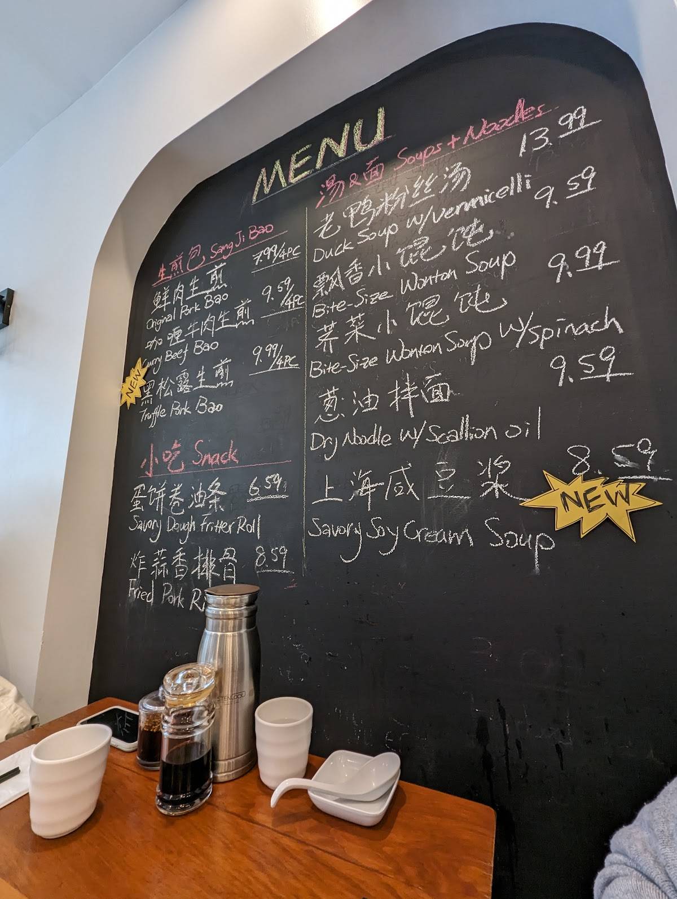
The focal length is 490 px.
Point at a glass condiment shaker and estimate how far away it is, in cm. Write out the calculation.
Pixel: (186, 739)
Edges: (179, 812), (193, 661)
Apparent span = sqrt((193 - 179)^2 + (812 - 661)^2) = 152 px
Real span: about 15.1 cm
Depth = focal length * real span / apparent span = 490 * 15.1 / 152 = 48.7 cm
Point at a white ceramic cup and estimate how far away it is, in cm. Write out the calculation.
Pixel: (66, 778)
Edges: (43, 836), (88, 725)
Apparent span = sqrt((88 - 43)^2 + (836 - 725)^2) = 120 px
Real span: about 10.9 cm
Depth = focal length * real span / apparent span = 490 * 10.9 / 120 = 44.5 cm
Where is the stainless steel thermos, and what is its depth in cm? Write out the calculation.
Pixel: (232, 675)
Edges: (232, 585), (234, 779)
Apparent span = sqrt((234 - 232)^2 + (779 - 585)^2) = 194 px
Real span: about 21.6 cm
Depth = focal length * real span / apparent span = 490 * 21.6 / 194 = 54.6 cm
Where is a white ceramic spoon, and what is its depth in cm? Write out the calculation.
Pixel: (354, 784)
Edges: (271, 797), (398, 772)
Apparent span = sqrt((398 - 271)^2 + (797 - 772)^2) = 129 px
Real span: about 13.4 cm
Depth = focal length * real span / apparent span = 490 * 13.4 / 129 = 50.9 cm
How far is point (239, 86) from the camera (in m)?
0.782
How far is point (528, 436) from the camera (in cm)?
56.2
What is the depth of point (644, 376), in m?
0.518
